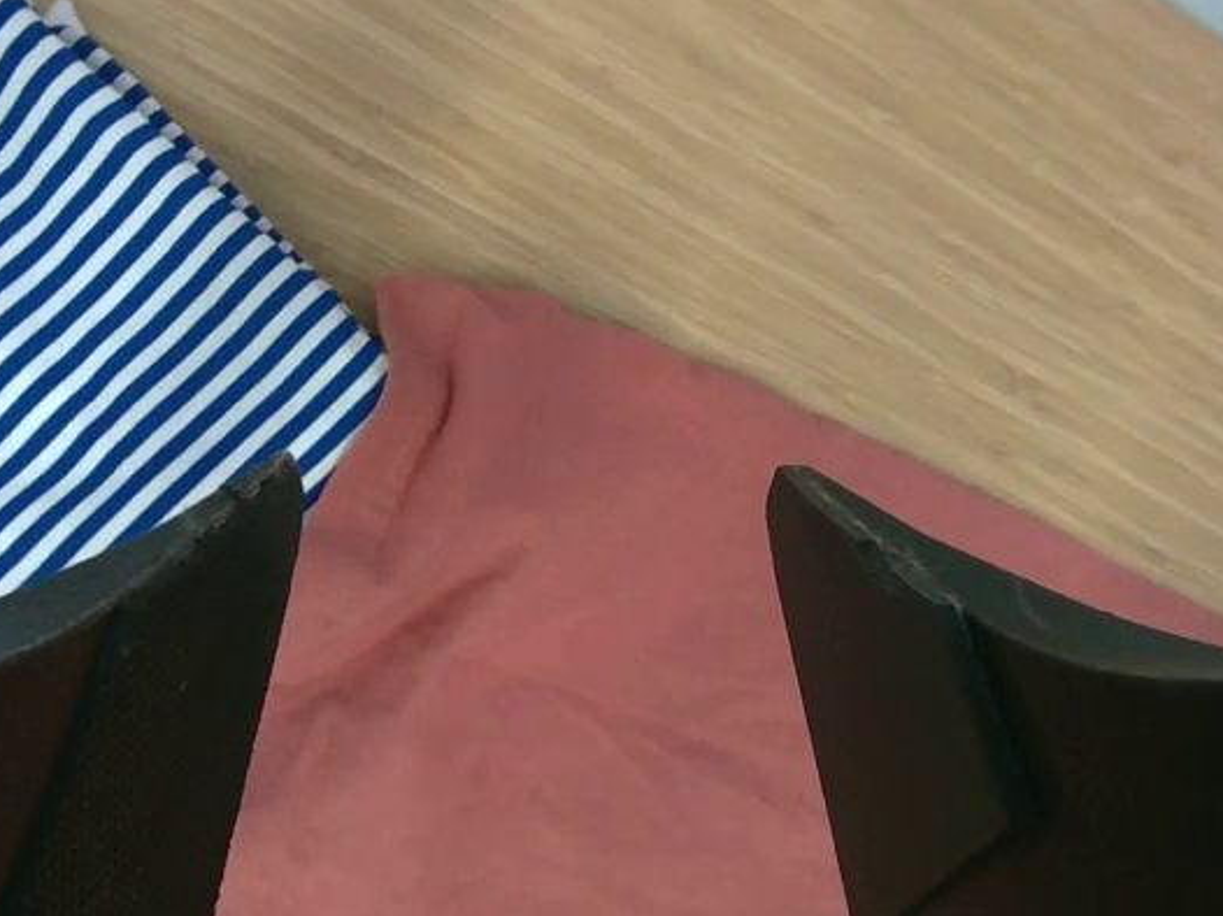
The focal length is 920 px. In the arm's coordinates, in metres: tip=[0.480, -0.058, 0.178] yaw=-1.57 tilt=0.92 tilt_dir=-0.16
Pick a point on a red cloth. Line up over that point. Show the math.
Red cloth: at (538, 719)
Where the gripper would land: (450, 436)
Gap right in the picture: about 0.030 m
Gap up in the picture: about -0.097 m
Picture right, in the arm's axes = (cos(yaw), sin(yaw)) = (cos(-1.57), sin(-1.57)) = (0.001, -1.000)
Picture up, in the arm's axes = (-sin(yaw), cos(yaw)) = (1.000, 0.001)
Move = gap right * picture right + gap up * picture up = 0.030 * (0.001, -1.000) + (-0.097) * (1.000, 0.001) = (-0.097, -0.030) m
New position = tip + move = (0.480, -0.058) + (-0.097, -0.030) = (0.383, -0.088) m
Distance to move = sqrt((-0.097)^2 + (-0.030)^2) = 0.102 m
Lined up to begin with (within 0.02 m)? 0.102 >= 0.02, so no
